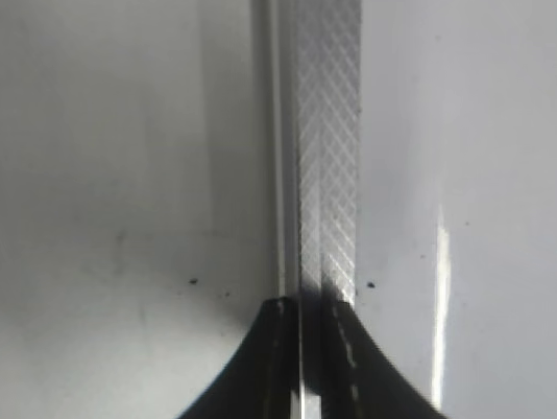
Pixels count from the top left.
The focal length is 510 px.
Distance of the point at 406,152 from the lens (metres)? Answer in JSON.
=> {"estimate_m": 0.110}
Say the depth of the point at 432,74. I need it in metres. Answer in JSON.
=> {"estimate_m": 0.107}
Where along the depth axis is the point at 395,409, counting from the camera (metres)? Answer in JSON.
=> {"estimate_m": 0.075}
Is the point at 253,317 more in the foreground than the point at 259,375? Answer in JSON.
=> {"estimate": false}
